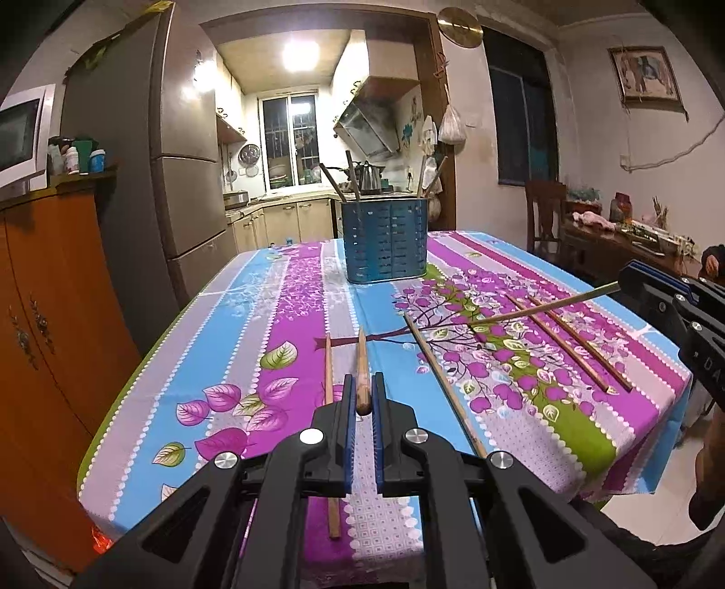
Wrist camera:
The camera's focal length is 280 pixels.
Of the surface at [451, 145] and the surface at [239, 218], the camera is farther from the surface at [239, 218].
The distance between the lens and the surface at [360, 92] is 1.71 m.
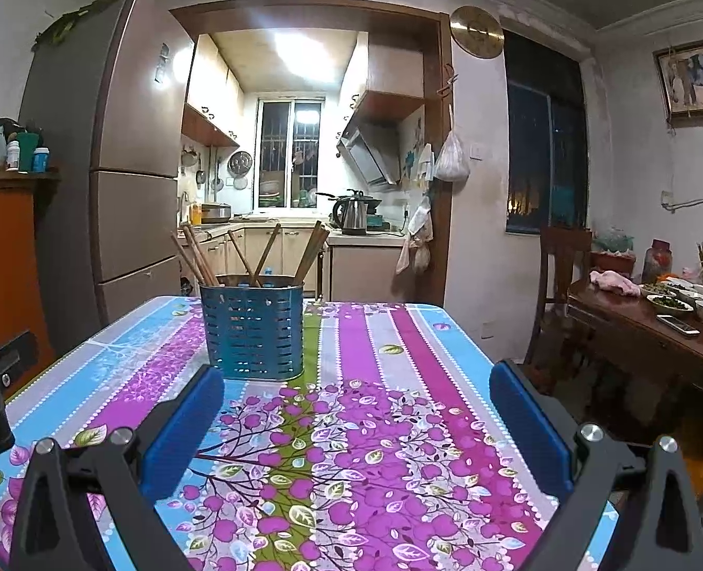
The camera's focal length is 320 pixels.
Of the surface at [123, 193] and the surface at [367, 250], the camera is farther from the surface at [367, 250].
The distance between the lens and the surface at [92, 205] is 0.73 m.
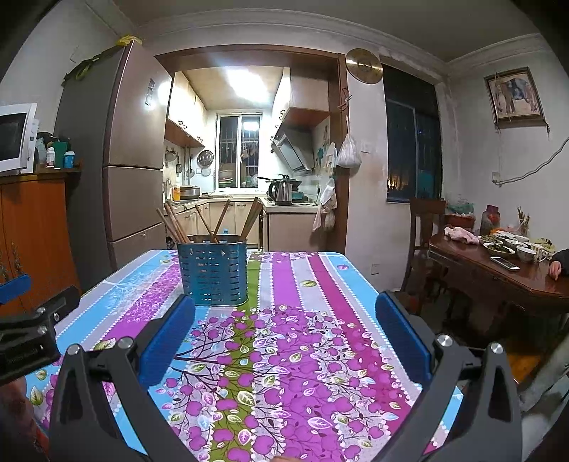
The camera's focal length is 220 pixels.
Of the surface at [203, 354] and the surface at [223, 268], the camera is farther from the surface at [223, 268].
The distance between the lens and the surface at [269, 329] is 0.37 m.
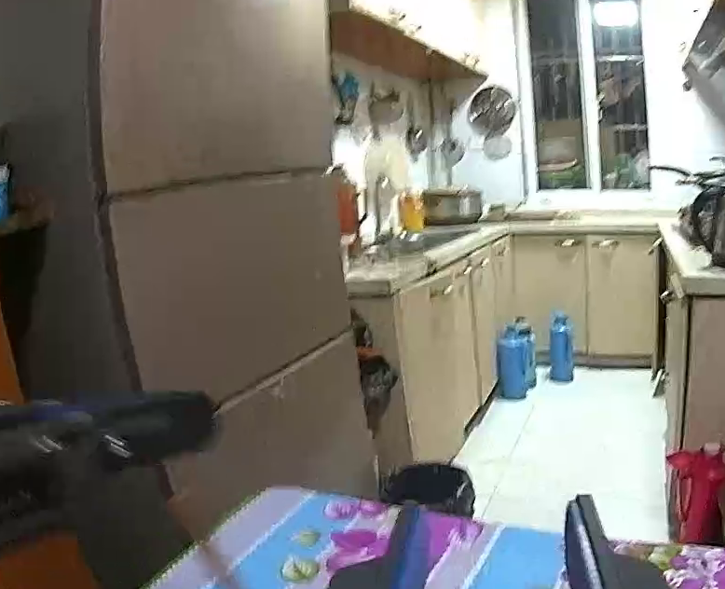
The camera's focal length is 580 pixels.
Of the surface at [579, 291] and the surface at [552, 125], the camera is farther from the surface at [552, 125].
The distance between the lens and the surface at [499, 463] is 2.08 m.
